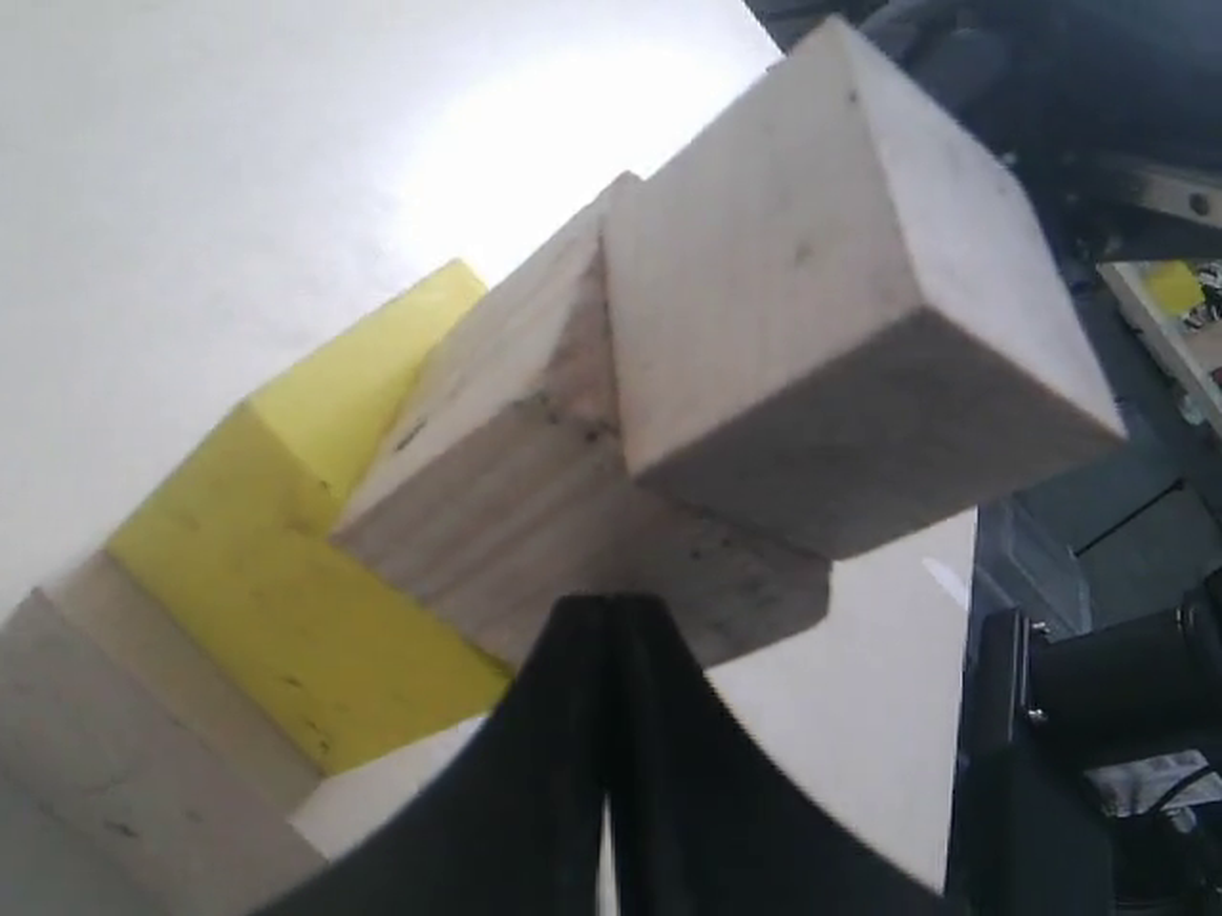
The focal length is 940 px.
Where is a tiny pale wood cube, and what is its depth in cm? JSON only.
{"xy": [854, 361], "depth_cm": 8.4}
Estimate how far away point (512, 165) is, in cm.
45.7
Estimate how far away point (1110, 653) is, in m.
0.501
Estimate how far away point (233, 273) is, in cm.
31.5
